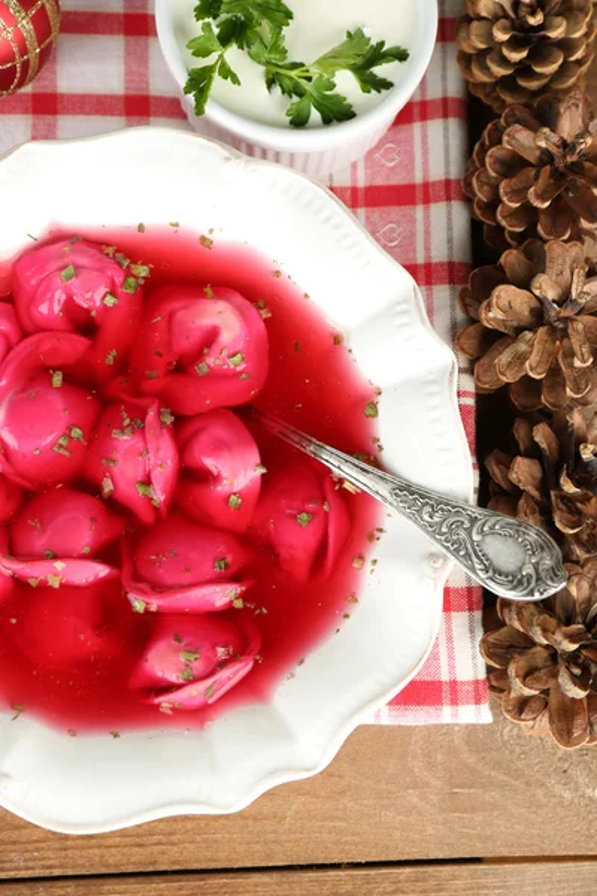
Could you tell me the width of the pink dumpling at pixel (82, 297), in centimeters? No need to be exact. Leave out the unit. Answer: 3
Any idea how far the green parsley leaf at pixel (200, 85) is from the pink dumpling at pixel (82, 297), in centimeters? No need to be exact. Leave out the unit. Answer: 8
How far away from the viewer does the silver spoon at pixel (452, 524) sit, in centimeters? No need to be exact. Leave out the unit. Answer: 46
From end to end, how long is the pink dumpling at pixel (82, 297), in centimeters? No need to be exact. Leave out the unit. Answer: 5
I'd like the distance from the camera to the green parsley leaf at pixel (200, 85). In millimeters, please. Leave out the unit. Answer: 456
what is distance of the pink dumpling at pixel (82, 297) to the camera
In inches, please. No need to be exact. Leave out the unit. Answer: 19
